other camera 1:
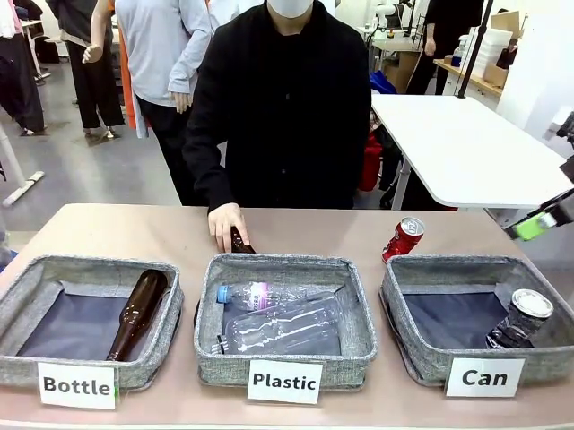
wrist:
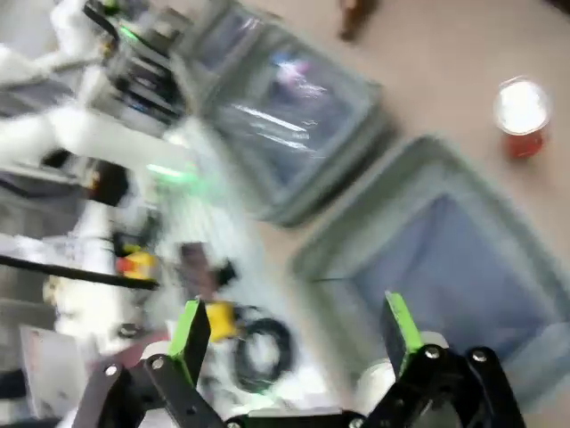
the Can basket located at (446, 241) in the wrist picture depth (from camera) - 33.4 cm
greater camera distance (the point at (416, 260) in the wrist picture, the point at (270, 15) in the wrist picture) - The point at (270, 15) in the wrist picture
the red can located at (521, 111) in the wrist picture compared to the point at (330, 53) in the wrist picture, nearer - The red can located at (521, 111) in the wrist picture
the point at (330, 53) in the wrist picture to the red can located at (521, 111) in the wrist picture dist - 25.0 cm
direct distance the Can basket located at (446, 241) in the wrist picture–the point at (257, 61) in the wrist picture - 42.9 cm
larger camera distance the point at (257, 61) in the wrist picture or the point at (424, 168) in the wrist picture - The point at (257, 61) in the wrist picture
